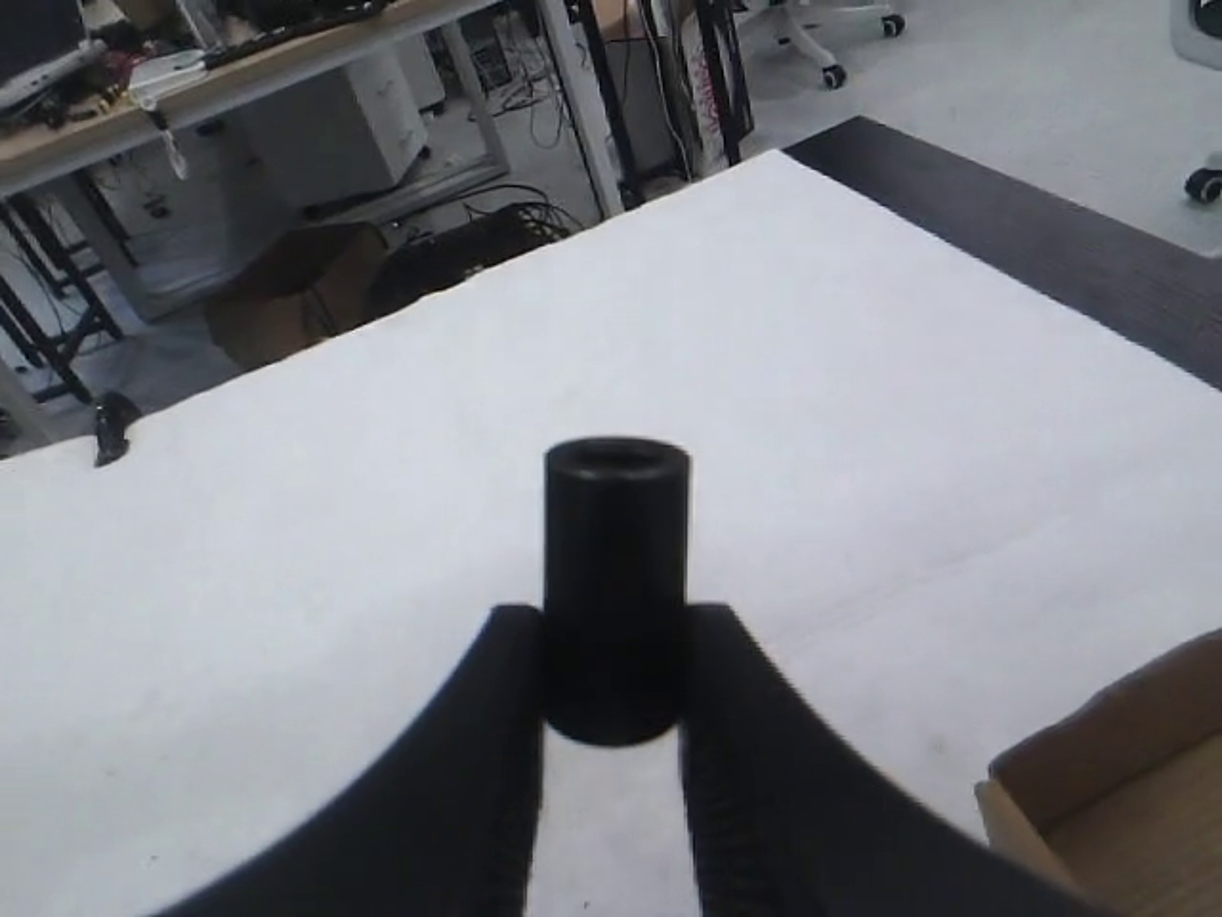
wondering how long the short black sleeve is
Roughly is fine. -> 4 cm
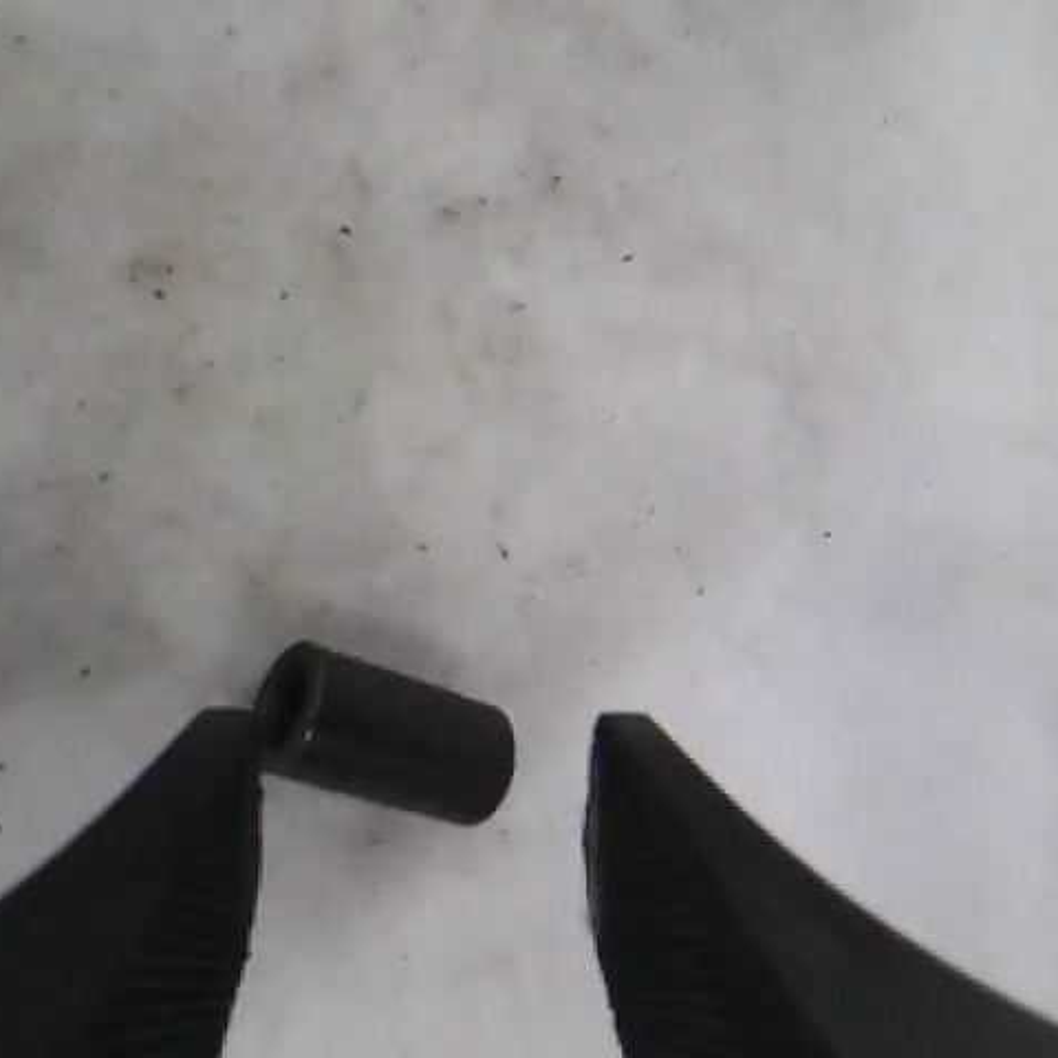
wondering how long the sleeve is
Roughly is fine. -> 4 cm
